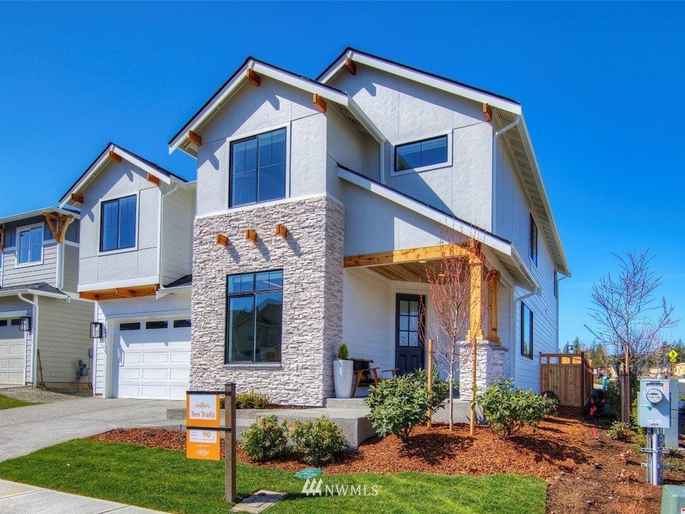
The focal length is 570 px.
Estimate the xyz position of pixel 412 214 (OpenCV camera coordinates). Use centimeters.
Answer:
(147, -90, 1203)

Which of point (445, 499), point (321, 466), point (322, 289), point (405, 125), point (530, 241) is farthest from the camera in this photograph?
point (530, 241)

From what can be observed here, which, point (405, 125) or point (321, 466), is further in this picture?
point (405, 125)

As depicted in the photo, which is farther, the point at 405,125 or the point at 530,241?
the point at 530,241

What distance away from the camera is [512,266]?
42.4 feet

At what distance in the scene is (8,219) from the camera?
20587mm

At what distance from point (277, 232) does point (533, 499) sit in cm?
752

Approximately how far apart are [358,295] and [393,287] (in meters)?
1.83

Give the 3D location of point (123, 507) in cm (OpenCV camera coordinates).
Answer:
(-264, 301, 688)

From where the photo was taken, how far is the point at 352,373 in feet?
39.0

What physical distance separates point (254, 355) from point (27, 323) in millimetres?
10370

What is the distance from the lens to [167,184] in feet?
53.3

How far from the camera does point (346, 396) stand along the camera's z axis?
38.6 ft

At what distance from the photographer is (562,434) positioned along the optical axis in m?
9.76

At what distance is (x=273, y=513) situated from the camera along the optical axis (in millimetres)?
6534

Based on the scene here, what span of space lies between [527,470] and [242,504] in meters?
3.84

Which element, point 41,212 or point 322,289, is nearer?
point 322,289

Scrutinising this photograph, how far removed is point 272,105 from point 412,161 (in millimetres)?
3562

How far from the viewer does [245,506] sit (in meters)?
6.80

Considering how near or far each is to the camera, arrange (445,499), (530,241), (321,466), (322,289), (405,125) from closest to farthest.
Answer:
1. (445,499)
2. (321,466)
3. (322,289)
4. (405,125)
5. (530,241)

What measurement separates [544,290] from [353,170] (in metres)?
10.4

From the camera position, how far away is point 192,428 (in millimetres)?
7563

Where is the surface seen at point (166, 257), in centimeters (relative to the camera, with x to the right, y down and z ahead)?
(-503, 0, 1630)
